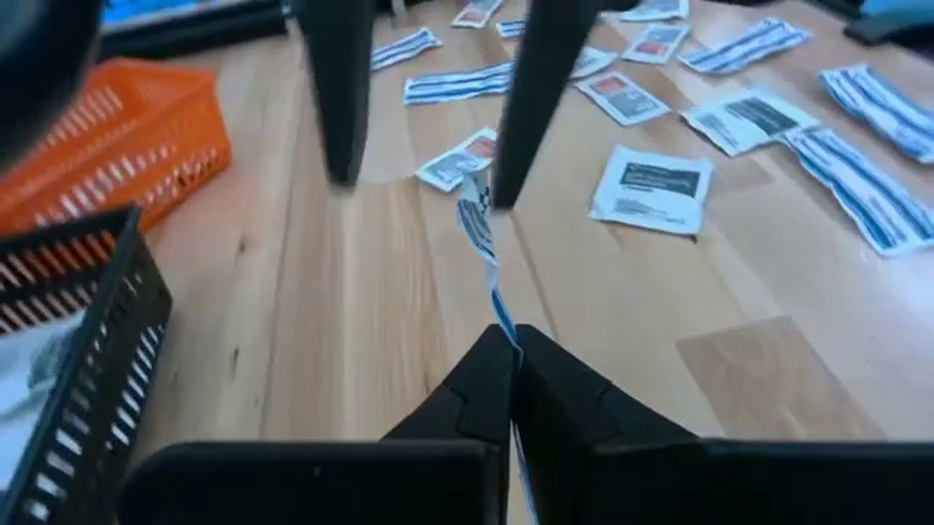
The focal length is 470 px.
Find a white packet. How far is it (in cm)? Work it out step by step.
Position in the image: (653, 188)
Edge pixels: (601, 180), (703, 198)
Size in the image = sqrt((703 - 601)^2 + (198 - 180)^2) = 104 px
Physical size: about 5.1 cm
Distance = focal length * physical size / size in the image = 470 * 5.1 / 104 = 23.0 cm
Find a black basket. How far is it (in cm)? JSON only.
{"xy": [76, 267], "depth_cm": 21.8}
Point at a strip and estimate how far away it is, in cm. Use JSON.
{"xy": [893, 218], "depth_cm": 20.7}
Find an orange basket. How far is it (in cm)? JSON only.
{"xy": [134, 148], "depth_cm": 26.1}
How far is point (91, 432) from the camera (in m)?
0.159
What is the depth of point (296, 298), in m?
0.231
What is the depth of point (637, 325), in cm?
19.2
